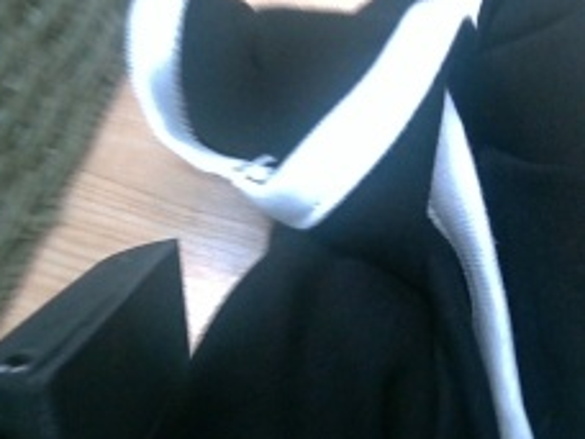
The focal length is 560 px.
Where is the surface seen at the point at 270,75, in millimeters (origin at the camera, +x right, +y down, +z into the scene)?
(-3, -24, 97)

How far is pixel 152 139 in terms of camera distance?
0.585 ft

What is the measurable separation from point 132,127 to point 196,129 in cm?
8.8

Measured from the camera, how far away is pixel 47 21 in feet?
0.510

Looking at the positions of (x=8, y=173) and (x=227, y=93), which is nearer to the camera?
(x=227, y=93)

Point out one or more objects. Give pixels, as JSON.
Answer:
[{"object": "black-and-white garment", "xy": [442, 304]}]

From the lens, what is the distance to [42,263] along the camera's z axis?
0.169 m

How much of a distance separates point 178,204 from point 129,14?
0.064m

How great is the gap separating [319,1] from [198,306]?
10.8cm

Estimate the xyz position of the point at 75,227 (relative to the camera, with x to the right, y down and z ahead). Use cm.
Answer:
(-6.1, 0.2, 17.1)

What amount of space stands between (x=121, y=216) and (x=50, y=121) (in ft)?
0.103

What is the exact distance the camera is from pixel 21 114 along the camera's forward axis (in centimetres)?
15.4

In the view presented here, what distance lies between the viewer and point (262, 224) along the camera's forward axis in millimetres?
160

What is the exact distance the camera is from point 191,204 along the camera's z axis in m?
0.167

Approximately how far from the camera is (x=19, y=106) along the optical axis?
15.3 centimetres

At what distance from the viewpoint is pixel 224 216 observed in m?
0.164
